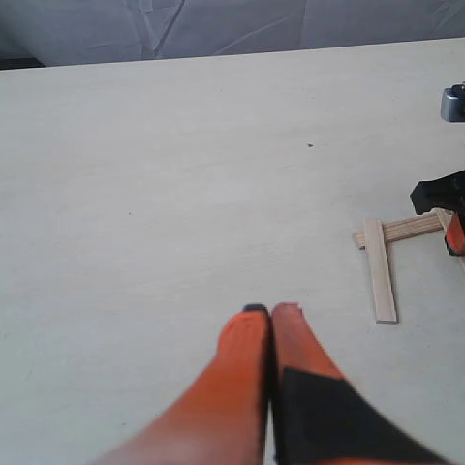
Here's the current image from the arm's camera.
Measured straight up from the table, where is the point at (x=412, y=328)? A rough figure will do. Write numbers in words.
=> zero millimetres
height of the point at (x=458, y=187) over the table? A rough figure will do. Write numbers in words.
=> one hundred twenty-two millimetres
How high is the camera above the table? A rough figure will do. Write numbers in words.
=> three hundred eighty-two millimetres
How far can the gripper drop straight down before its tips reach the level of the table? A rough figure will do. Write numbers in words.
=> two hundred seventy millimetres
